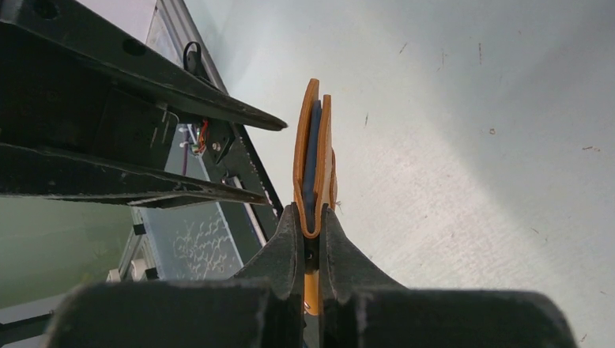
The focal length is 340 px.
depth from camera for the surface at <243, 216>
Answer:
50.2cm
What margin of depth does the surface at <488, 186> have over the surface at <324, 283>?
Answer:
17.2cm
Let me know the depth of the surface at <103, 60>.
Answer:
14.9cm
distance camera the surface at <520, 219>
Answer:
23.1cm
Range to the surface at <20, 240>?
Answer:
146.4cm
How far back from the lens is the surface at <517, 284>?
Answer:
23.5cm
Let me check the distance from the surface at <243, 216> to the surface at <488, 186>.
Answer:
34.6cm
